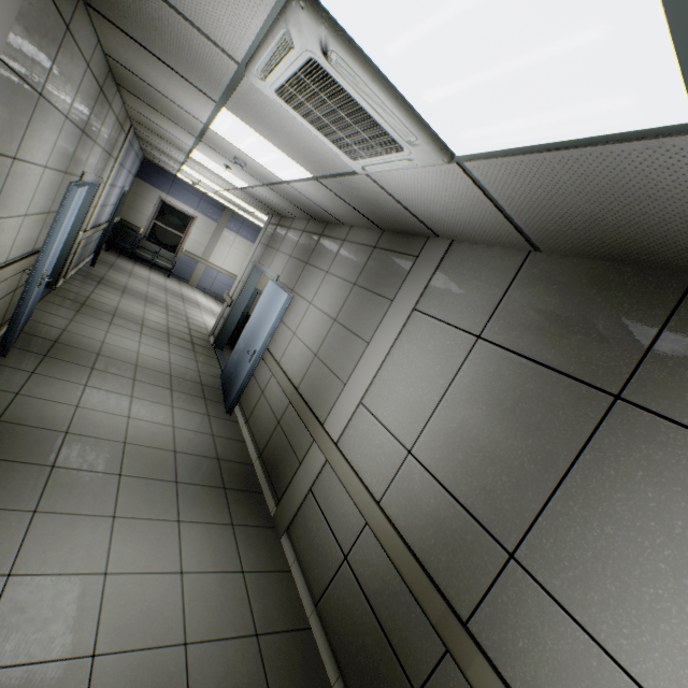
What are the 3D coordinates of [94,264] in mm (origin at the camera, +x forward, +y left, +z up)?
(8727, 6340, 2004)

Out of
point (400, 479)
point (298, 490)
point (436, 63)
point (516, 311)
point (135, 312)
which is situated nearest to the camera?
point (436, 63)

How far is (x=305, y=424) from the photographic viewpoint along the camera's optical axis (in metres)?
3.74

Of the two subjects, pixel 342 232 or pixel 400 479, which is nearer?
pixel 400 479

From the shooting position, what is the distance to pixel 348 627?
2.47 metres

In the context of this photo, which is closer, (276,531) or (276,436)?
(276,531)

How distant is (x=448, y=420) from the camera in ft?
8.03

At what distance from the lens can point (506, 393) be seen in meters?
2.19

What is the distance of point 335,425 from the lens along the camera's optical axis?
3.37 metres

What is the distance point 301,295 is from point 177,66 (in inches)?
117

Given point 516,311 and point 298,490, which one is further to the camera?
point 298,490

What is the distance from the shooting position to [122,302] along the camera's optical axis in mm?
7469

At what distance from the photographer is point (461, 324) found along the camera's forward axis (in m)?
2.66

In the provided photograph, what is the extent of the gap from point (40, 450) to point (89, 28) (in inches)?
136

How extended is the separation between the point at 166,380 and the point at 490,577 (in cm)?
492

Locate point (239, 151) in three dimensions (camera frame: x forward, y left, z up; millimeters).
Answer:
(4020, 1225, 2255)

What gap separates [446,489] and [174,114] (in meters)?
4.80

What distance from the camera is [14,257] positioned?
3.43m

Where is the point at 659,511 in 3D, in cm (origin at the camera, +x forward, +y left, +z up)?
(149, -136, -72)

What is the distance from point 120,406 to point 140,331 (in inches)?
113

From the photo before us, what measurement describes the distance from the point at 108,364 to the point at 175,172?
827 centimetres

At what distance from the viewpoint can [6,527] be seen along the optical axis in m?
2.26

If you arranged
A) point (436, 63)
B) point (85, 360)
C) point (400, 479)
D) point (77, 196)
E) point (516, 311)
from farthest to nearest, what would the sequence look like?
point (85, 360)
point (77, 196)
point (400, 479)
point (516, 311)
point (436, 63)
